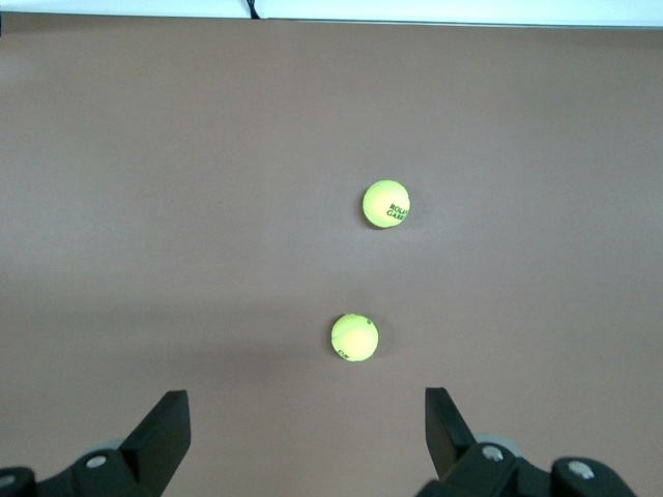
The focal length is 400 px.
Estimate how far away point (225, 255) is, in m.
0.61
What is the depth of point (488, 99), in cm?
62.0
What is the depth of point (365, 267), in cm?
61.7
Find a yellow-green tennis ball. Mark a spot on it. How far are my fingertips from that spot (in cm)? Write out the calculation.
Where the fingertips would meet: at (307, 396), depth: about 16.4 cm
Yellow-green tennis ball: at (353, 331), depth: about 56.2 cm
Ahead = object depth - fingertip depth = 56.2 - 16.4 = 39.8 cm
Right of the fingertips: about 3.9 cm
Down from the fingertips: about 5.5 cm
Straight-line distance = sqrt(ahead^2 + right^2 + down^2) = sqrt(39.8^2 + 3.9^2 + 5.5^2) = 40.4 cm
